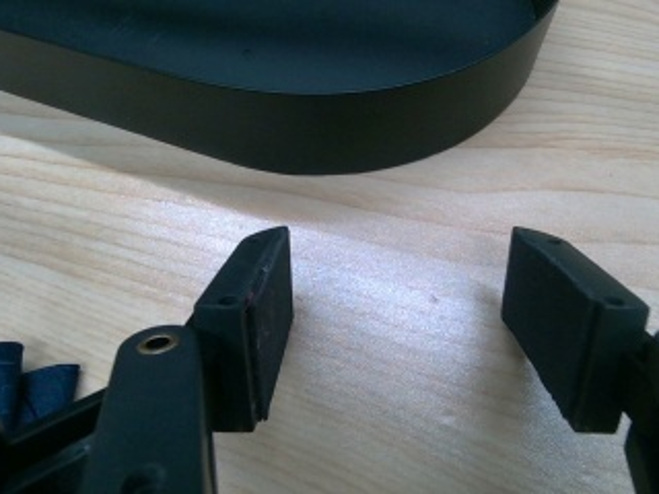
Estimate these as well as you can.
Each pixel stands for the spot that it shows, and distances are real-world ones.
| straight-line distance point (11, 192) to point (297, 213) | 8.3 centimeters |
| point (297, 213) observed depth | 12.4 centimeters |
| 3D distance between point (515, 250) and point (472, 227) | 3.2 centimeters |
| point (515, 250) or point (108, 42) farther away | point (108, 42) |
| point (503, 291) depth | 10.3 centimeters |
